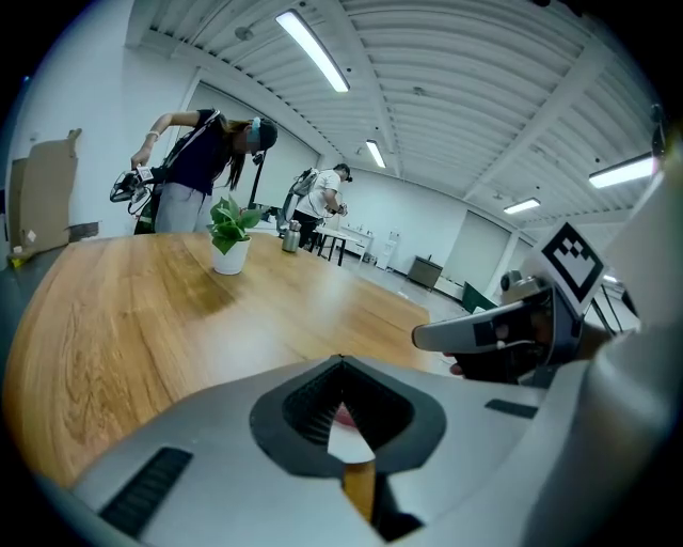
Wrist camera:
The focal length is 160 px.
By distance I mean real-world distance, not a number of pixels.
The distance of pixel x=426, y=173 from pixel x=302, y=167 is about 316.0 centimetres.
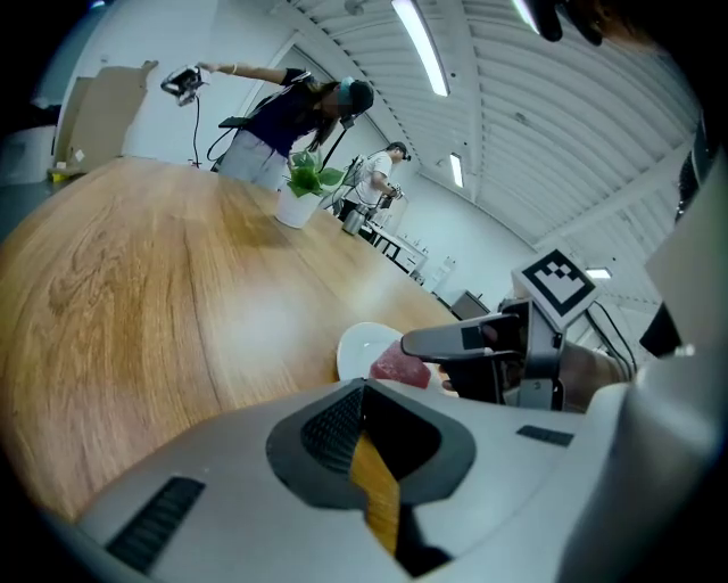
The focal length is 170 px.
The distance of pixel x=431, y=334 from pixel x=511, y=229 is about 511.5 centimetres.
